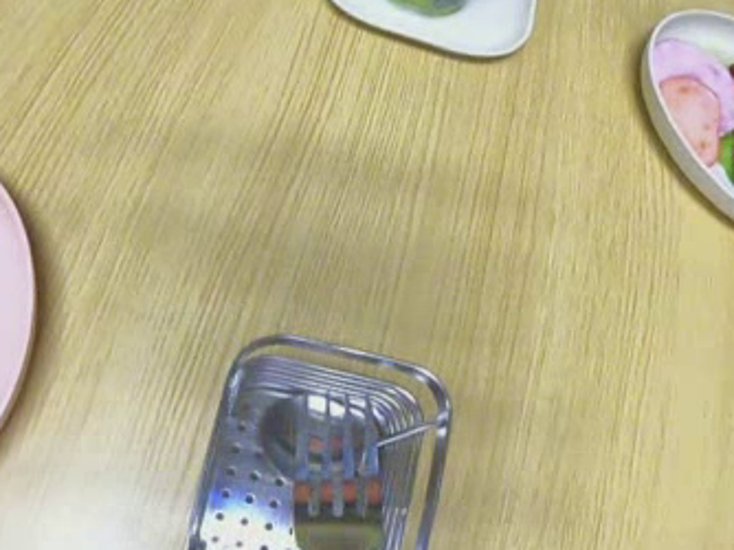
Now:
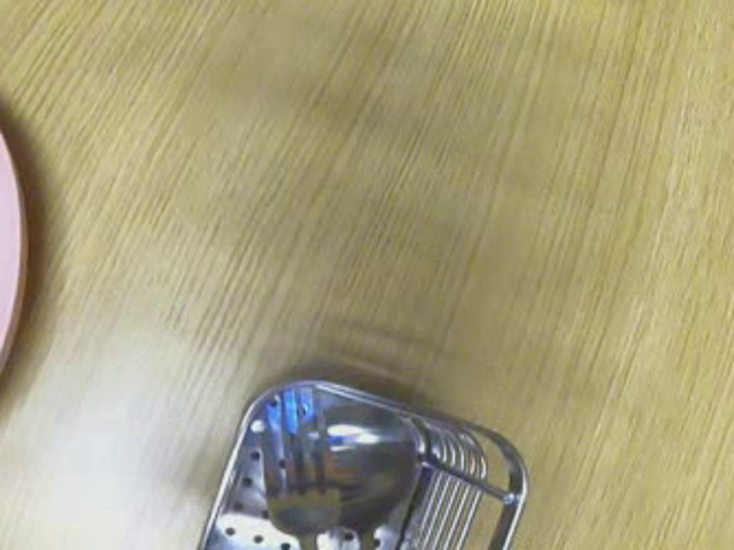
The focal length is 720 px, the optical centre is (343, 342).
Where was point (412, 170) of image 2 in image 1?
[340, 218]
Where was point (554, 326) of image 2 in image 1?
[473, 334]
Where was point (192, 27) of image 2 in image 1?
[153, 116]
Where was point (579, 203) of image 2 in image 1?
[480, 234]
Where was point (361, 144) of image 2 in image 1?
[297, 200]
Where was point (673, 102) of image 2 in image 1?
[552, 146]
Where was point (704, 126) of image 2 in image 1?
[581, 163]
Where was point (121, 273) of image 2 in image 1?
[112, 314]
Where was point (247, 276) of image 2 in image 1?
[215, 310]
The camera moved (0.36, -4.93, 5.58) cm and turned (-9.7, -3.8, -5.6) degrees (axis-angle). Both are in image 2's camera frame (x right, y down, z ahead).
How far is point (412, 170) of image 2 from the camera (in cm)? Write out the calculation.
In image 1: (340, 218)
Lens distortion: too large to triangulate
Estimated depth ≈ 28.7 cm
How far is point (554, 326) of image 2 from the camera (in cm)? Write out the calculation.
In image 1: (473, 334)
Lens distortion: small
With the camera's turn undone = (473, 334) rotated by (9.7, 3.8, 5.6) degrees = (532, 225)
Disparity in y = 225 − 326 = -101 px
Pixels from centre = 225 − 342 = -117 px
Depth = (focal length × move down − pixels from centre × move ahead) ÷ disparity = (720 × (-4.93) − (-117) × 5.58) ÷ (-101) = (-3549.6 − (-652.86)) ÷ (-101) = -2896.74 ÷ (-101) = 28.7 cm
